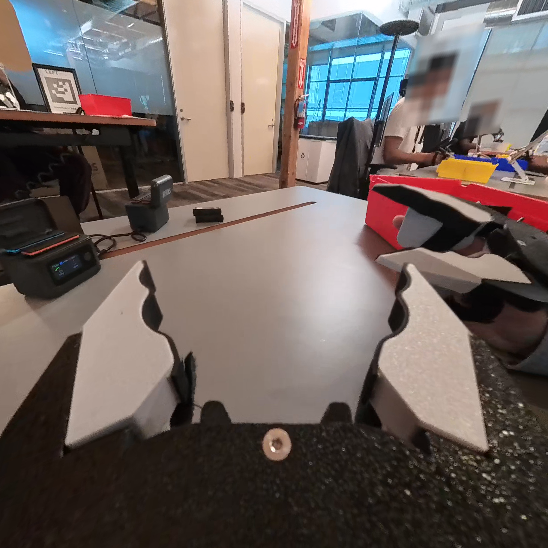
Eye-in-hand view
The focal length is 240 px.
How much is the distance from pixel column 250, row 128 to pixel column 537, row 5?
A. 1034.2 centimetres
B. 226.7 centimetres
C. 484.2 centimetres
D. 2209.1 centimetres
C.
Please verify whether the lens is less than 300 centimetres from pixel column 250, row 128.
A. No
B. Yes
A.
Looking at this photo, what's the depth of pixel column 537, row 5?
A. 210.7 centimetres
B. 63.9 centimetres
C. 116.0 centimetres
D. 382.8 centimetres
D.
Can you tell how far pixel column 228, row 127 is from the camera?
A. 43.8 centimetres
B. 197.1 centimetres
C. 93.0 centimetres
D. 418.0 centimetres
D.
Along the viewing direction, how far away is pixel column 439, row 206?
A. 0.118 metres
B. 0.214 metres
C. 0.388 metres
B.
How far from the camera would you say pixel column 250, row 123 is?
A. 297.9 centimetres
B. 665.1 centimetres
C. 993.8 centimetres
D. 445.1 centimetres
D.
